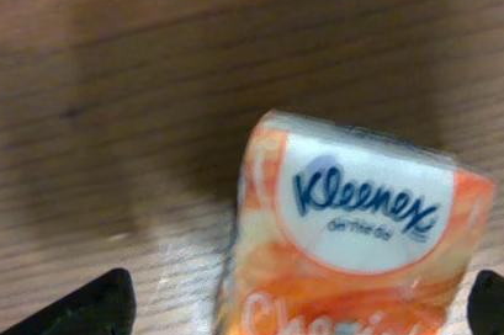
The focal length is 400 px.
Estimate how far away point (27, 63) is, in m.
0.098
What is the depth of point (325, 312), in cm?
8.1
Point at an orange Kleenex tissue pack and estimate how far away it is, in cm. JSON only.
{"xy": [362, 207], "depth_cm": 7.7}
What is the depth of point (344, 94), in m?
0.104
